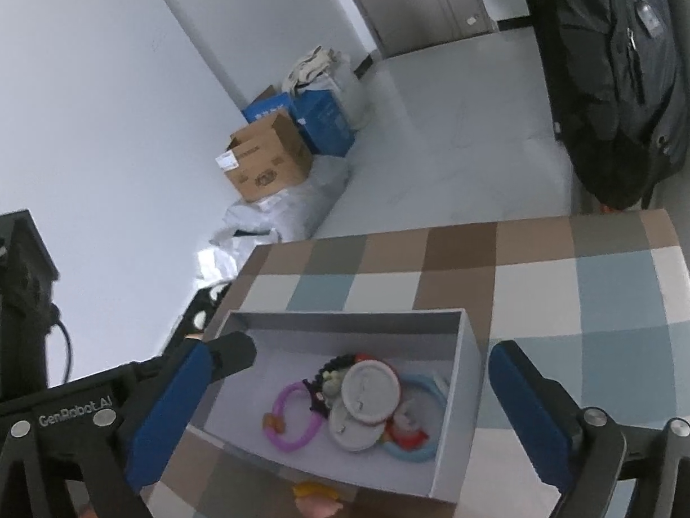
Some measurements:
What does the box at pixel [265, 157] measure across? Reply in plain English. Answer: The real-world width of the box at pixel [265, 157] is close to 11.6 inches.
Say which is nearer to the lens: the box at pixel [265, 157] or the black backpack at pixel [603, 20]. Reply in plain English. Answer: Between the box at pixel [265, 157] and the black backpack at pixel [603, 20], the one more in the foreground is the black backpack.
